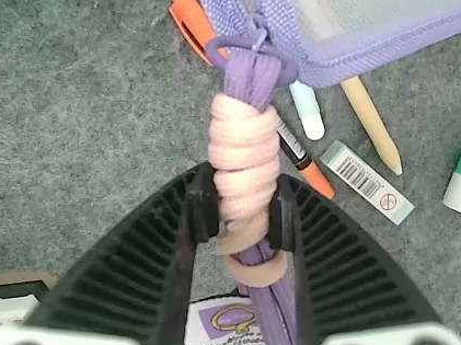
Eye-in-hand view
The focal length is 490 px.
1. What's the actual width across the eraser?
0.6 inches.
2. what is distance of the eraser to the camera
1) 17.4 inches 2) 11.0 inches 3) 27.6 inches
2
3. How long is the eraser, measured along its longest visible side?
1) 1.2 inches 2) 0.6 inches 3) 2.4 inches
3
